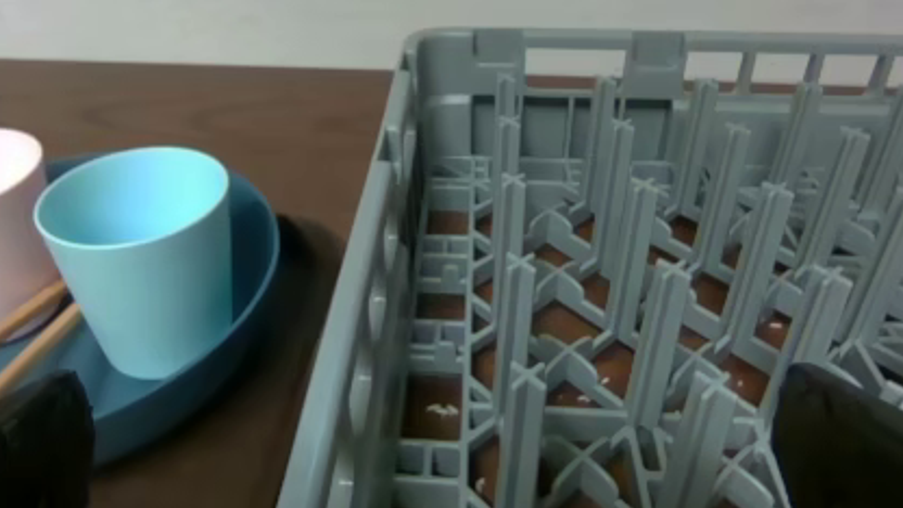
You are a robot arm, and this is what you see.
- fingertip-to-light blue cup seen at (131, 216) lateral offset: Left: 13.0cm.
- hand lateral shift for the grey rack seen at (584, 367): Right: 7.0cm.
- the light blue cup seen at (131, 216) approach depth from the jaw tips: 20.6cm.
- remaining gripper advance to the grey rack seen at (584, 367): 16.4cm.
